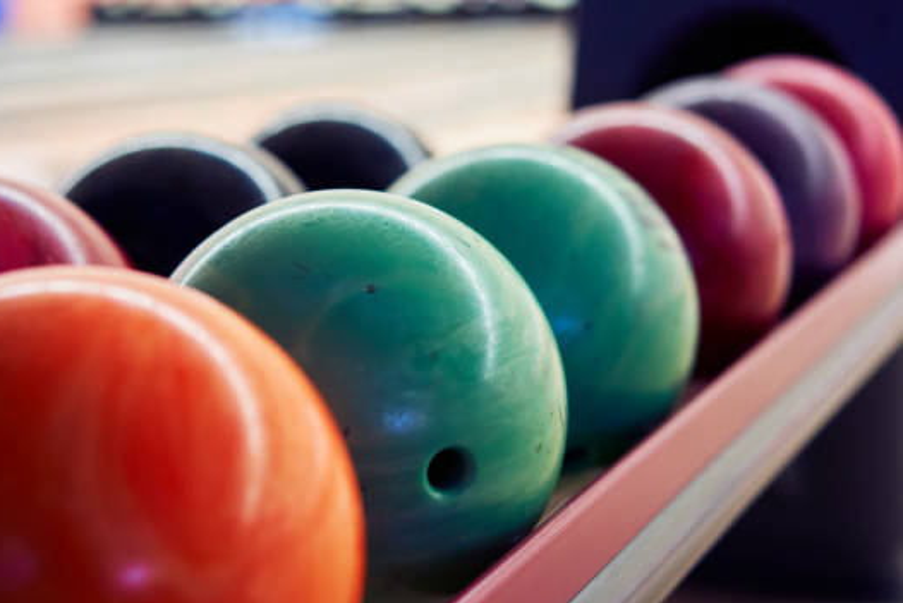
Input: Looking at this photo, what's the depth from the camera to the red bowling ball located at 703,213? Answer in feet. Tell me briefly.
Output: Maybe 5.6 ft.
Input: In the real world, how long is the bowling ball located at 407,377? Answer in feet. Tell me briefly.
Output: around 0.8 ft
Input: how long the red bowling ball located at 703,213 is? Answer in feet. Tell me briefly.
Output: About 0.7 ft.
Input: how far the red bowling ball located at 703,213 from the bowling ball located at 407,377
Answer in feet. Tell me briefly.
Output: Somewhere around 1.8 ft.
